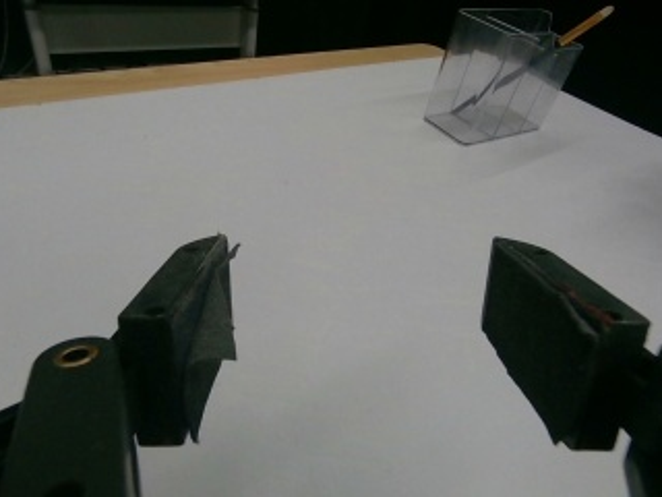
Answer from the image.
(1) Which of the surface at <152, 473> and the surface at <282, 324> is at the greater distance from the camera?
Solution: the surface at <282, 324>
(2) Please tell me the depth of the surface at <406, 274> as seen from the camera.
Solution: 27.5cm
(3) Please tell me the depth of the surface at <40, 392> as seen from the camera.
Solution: 5.9cm
